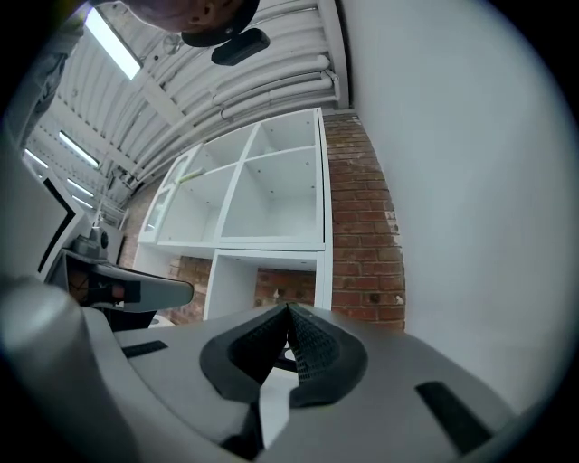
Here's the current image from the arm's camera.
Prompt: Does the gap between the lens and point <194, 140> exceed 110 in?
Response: no

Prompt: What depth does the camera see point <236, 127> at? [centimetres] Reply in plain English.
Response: From where the picture was taken, point <236, 127> is about 113 cm away.

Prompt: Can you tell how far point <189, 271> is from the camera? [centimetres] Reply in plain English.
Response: The range from the camera to point <189, 271> is 75 cm.

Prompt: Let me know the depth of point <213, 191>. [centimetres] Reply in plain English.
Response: Relative to the camera, point <213, 191> sits at a depth of 62 cm.

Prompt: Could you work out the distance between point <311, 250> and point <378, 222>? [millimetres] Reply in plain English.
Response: Between point <311, 250> and point <378, 222>, the distance is 460 mm.

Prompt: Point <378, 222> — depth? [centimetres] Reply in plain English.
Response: From the viewpoint of this photo, point <378, 222> is 55 cm away.

